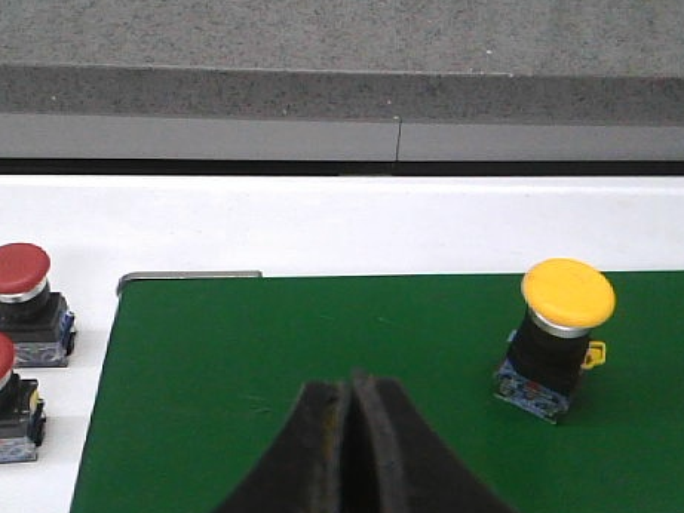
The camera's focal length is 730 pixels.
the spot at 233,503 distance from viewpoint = 3 inches
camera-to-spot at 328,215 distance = 22 inches
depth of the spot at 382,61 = 21 inches
